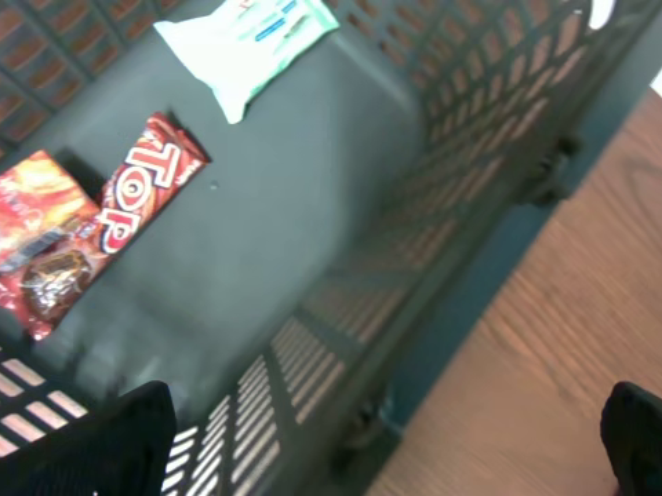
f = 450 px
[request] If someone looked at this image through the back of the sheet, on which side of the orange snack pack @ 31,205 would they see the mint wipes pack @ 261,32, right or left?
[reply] left
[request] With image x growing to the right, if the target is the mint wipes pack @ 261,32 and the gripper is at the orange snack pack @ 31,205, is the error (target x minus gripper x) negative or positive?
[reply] positive
